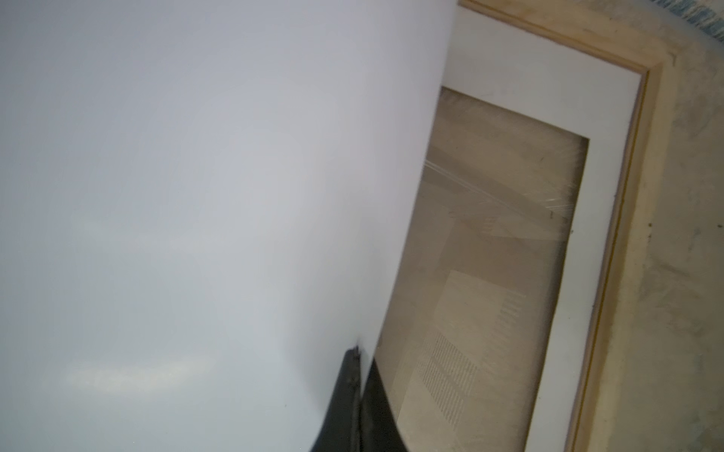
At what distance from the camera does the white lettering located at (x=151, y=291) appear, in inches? no white lettering in this image
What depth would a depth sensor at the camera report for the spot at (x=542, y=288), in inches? 6.7
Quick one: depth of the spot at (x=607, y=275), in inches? 6.4
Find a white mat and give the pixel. (x=611, y=196)
